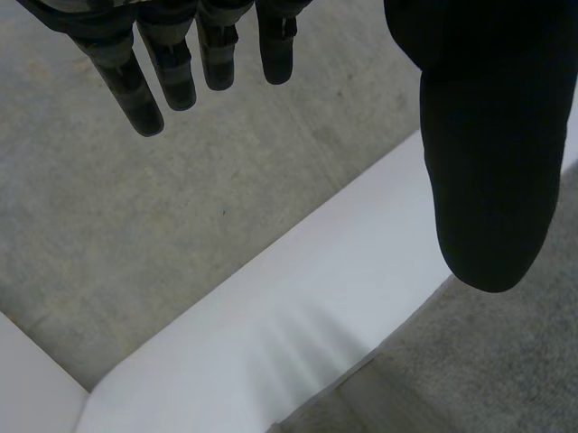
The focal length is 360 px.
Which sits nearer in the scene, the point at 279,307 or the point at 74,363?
the point at 279,307

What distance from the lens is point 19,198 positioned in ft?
1.735

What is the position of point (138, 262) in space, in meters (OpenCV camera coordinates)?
(-0.253, 0.073, 0.592)

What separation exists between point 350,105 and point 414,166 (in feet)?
0.622

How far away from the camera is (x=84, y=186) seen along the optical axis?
0.553 meters

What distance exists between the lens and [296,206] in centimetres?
67.0

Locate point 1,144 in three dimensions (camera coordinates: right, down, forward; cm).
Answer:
(-42.2, -11.0, 51.4)

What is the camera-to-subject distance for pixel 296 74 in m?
0.639

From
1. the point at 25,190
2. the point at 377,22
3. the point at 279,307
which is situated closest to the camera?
the point at 279,307

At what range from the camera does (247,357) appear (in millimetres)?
381

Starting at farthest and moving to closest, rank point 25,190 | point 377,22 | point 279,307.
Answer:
point 377,22 > point 25,190 > point 279,307

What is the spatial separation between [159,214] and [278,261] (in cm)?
21.6

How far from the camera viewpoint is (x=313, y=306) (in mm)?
394

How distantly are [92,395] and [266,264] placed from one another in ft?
1.114

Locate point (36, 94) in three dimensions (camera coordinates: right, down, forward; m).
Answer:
(-0.375, -0.186, 0.520)

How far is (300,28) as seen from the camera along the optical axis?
0.633m

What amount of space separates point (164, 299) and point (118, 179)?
0.709 ft

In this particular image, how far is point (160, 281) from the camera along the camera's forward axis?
23.88 inches

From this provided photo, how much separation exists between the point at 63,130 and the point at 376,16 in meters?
0.588

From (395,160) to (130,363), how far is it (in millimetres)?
575

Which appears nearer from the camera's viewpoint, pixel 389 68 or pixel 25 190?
pixel 25 190

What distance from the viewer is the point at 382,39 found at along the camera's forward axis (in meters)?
0.687
